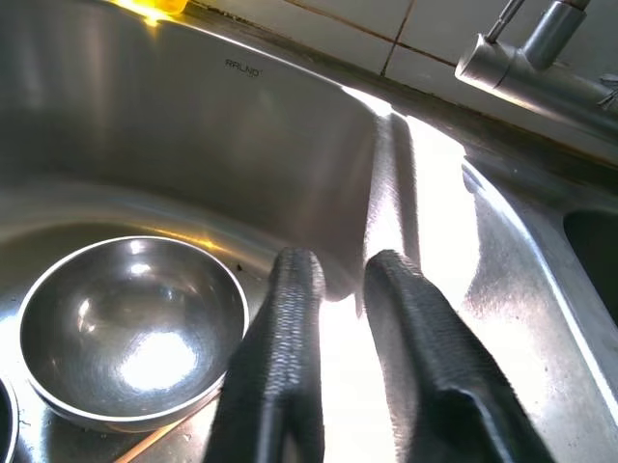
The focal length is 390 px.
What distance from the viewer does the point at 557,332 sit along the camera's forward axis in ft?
0.606

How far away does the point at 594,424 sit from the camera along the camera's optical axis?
150 mm

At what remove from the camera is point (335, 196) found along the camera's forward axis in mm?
367

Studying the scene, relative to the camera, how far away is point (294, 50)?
35.6 centimetres

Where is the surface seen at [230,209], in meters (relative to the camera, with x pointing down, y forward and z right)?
(-0.017, 0.405, -0.083)

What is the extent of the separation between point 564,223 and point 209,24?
32.6cm

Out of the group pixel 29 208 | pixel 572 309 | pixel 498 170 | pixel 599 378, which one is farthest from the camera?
pixel 29 208

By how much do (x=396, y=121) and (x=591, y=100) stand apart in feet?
0.431

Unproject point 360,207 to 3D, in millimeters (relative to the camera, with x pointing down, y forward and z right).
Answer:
(-17, 361, 46)

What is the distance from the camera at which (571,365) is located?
6.71 inches

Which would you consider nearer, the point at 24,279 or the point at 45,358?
the point at 45,358

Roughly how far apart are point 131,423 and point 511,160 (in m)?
0.332

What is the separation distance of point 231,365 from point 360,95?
304 millimetres

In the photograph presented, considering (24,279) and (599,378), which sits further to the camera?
(24,279)

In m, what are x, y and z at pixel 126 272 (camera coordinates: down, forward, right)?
(0.036, 0.309, -0.146)

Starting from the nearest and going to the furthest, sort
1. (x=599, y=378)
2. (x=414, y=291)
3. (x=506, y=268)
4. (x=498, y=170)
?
(x=414, y=291) → (x=599, y=378) → (x=506, y=268) → (x=498, y=170)

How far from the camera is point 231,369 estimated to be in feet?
0.210

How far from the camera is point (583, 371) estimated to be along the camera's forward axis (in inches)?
6.53

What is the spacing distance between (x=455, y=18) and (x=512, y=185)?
0.526 feet

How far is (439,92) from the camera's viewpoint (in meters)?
0.375

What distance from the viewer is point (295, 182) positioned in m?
0.375

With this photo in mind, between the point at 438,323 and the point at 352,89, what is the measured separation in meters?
0.298
